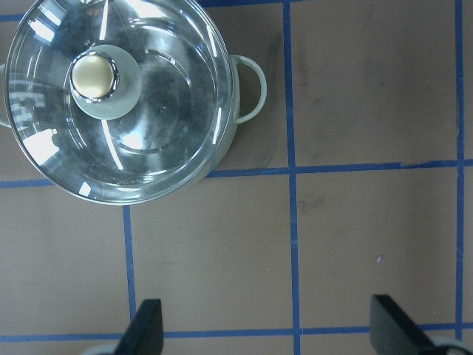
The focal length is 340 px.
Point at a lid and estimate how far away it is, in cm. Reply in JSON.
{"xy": [119, 94], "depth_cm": 30.2}
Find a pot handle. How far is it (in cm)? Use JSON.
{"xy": [239, 59], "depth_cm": 35.8}
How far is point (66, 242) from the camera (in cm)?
50.7
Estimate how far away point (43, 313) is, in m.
0.518
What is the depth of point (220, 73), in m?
0.353
